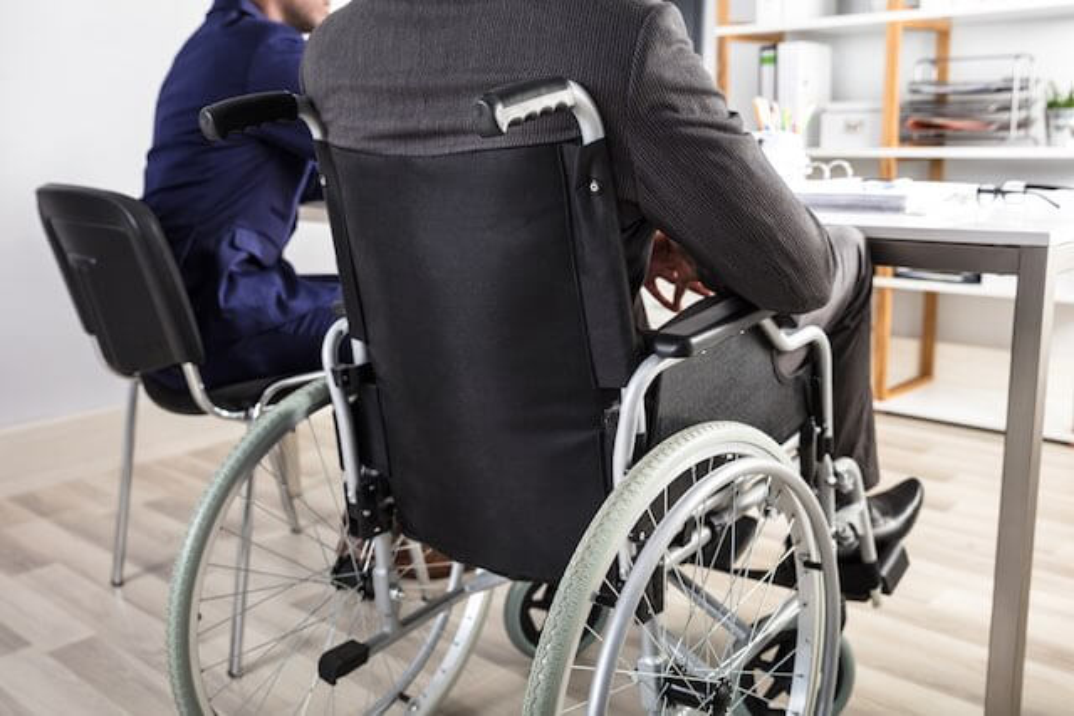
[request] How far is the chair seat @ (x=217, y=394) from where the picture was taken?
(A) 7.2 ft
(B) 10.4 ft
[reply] (B)
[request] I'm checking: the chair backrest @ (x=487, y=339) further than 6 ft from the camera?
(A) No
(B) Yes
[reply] (B)
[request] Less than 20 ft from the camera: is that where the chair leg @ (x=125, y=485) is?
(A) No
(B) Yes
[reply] (B)
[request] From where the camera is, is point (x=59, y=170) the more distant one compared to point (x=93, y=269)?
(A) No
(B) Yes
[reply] (B)
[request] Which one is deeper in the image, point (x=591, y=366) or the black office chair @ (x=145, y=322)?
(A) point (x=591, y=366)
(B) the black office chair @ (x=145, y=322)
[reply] (B)
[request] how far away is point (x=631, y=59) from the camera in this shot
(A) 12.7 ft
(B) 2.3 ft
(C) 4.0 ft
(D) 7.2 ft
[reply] (D)
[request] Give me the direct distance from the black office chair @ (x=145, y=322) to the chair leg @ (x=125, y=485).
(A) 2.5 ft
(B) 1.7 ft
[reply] (B)
